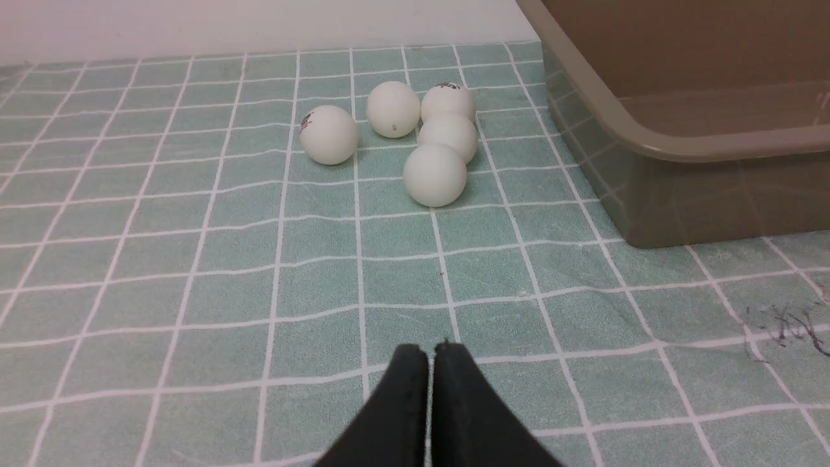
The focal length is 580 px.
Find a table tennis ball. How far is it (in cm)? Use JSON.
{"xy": [393, 106], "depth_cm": 40.7}
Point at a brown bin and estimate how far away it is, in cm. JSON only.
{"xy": [687, 80], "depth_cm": 46.7}
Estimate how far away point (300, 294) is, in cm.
31.4
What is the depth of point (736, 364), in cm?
27.8
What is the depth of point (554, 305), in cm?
30.6
